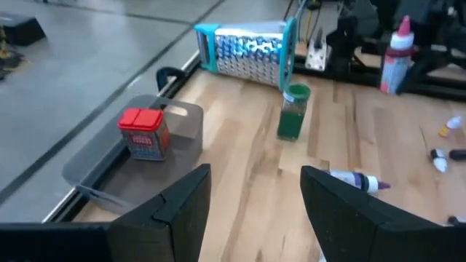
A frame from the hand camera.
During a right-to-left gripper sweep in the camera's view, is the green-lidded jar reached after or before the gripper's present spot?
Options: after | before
before
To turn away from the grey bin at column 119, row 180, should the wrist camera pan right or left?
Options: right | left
right
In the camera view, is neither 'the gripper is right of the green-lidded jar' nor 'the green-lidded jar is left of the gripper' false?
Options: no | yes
no
